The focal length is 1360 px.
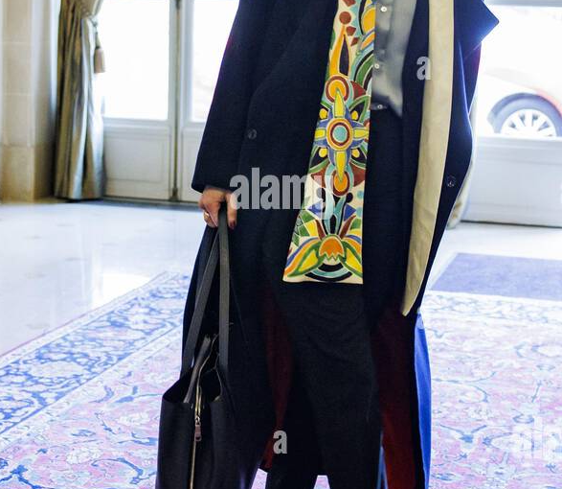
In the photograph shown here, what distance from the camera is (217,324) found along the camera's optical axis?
2.53m

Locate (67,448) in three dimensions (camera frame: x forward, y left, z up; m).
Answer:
(3.85, 0.60, -0.58)

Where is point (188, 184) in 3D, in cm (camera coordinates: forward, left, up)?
(896, 61, 39)

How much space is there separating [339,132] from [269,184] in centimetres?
16

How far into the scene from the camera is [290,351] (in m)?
2.64

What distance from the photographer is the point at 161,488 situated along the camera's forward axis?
2.49m

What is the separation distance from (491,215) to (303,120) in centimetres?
577

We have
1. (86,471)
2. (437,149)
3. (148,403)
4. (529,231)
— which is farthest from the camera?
(529,231)

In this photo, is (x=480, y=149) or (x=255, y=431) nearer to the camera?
(x=255, y=431)

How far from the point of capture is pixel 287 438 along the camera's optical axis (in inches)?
109

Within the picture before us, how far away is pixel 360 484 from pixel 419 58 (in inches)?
31.5

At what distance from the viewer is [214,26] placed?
8.50 metres

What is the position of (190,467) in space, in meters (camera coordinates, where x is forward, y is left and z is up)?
(2.47, 0.17, -0.40)

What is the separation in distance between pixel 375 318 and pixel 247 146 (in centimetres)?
41

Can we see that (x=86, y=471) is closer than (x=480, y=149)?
Yes

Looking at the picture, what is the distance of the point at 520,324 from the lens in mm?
5521

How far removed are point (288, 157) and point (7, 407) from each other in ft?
6.59

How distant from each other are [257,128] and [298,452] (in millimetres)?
688

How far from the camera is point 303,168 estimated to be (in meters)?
2.52

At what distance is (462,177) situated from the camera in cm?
256

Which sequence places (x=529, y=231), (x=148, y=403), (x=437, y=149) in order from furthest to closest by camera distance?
(x=529, y=231) → (x=148, y=403) → (x=437, y=149)

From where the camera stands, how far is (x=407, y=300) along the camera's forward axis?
2.58 meters
